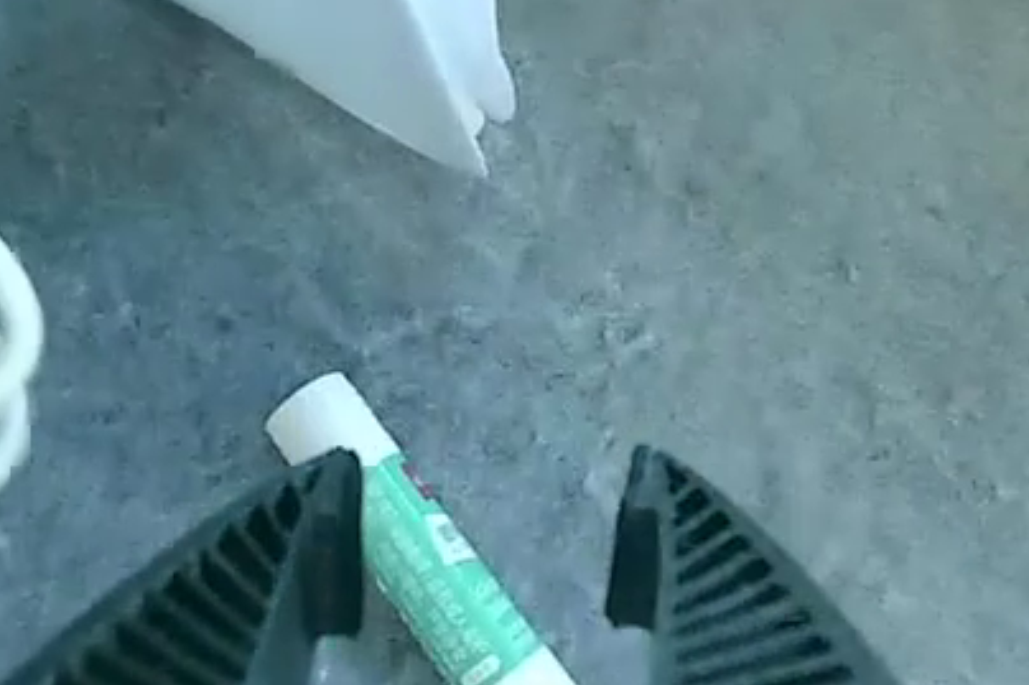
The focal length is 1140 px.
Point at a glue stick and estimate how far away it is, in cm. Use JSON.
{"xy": [424, 602], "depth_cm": 22.1}
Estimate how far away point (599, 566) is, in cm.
24.6
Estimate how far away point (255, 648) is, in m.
0.098
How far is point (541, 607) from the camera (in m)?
0.239
